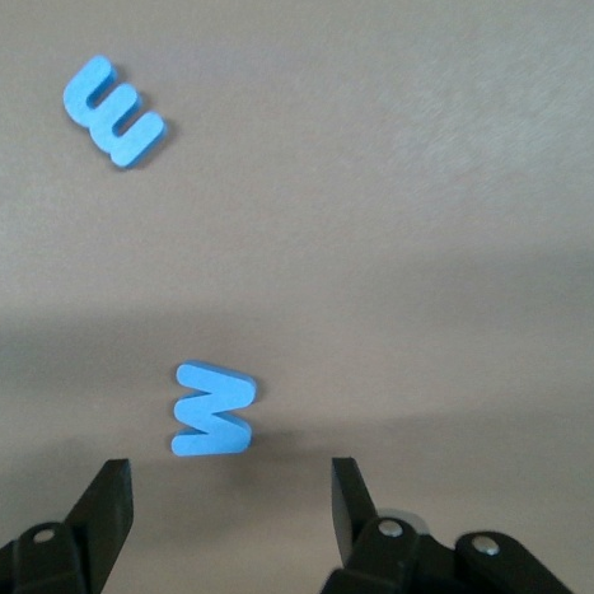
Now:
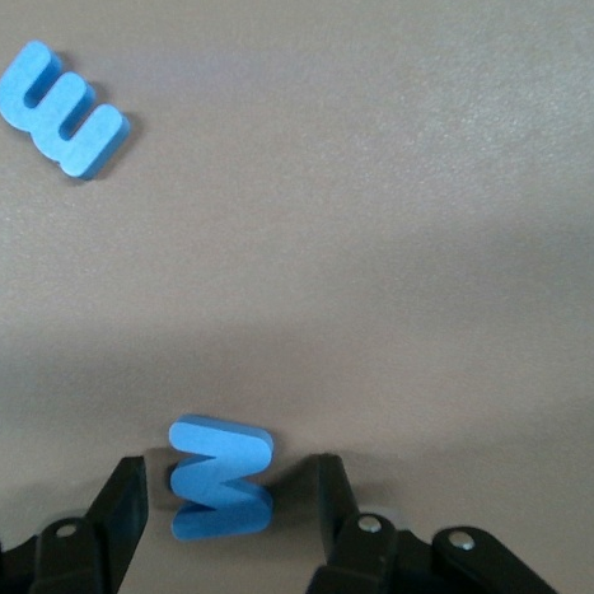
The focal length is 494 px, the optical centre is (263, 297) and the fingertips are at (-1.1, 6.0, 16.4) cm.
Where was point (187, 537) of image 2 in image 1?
[183, 453]
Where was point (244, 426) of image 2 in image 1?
[236, 372]
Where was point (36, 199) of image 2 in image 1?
[86, 179]
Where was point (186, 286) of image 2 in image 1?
[199, 260]
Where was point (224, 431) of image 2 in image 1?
[220, 374]
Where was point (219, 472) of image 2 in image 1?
[212, 405]
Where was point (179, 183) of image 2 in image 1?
[202, 179]
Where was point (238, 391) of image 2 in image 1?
[233, 345]
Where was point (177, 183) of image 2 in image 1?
[200, 179]
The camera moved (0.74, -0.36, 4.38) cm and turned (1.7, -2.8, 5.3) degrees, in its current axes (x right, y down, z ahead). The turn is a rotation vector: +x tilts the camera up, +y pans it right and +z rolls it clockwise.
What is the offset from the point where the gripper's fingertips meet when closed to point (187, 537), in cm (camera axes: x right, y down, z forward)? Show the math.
Same point in image 1: (183, 453)
Lens distortion: small
With the camera's turn undone = (183, 453) rotated by (-1.7, 2.8, -5.3) degrees = (222, 474)
Shift in y = 474 - 537 = -63 px
Pixels from centre = 474 - 297 = 177 px
Depth = (focal length × move down - pixels from centre × move ahead) / shift = (494 × (-0.36) - 177 × 4.38) / (-63) = (-177.84 - 775.26) / (-63) = -953.1 / (-63) = 15.1 cm
Right of the camera = (x - centre x) × depth / focal length = (187 - 263) × 15.1 / 494 = -2.3 cm
Down from the camera = (y - centre y) × depth / focal length = (537 - 297) × 15.1 / 494 = 7.3 cm
Offset = (right, down, depth) - fingertips = (-2.3, 7.3, 15.1) - (-1.1, 6.0, 16.4) = (-1.2, 1.3, -1.3) cm
Between the fingers? maybe
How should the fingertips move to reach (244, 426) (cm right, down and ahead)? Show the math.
Same point in image 1: (236, 372)
Lens distortion: small
With the camera's turn undone = (236, 372) rotated by (-1.7, 2.8, -5.3) degrees = (268, 388)
Shift in y = 388 - 426 = -38 px
Pixels from centre = 388 - 297 = 91 px
Depth = (focal length × move down - pixels from centre × move ahead) / shift = (494 × (-0.36) - 91 × 4.38) / (-38) = (-177.84 - 398.58) / (-38) = -576.42 / (-38) = 15.2 cm
Right of the camera = (x - centre x) × depth / focal length = (244 - 263) × 15.2 / 494 = -0.6 cm
Down from the camera = (y - centre y) × depth / focal length = (426 - 297) × 15.2 / 494 = 4.0 cm
Offset = (right, down, depth) - fingertips = (-0.6, 4.0, 15.2) - (-1.1, 6.0, 16.4) = (0.5, -2.0, -1.2) cm
Between the fingers? no
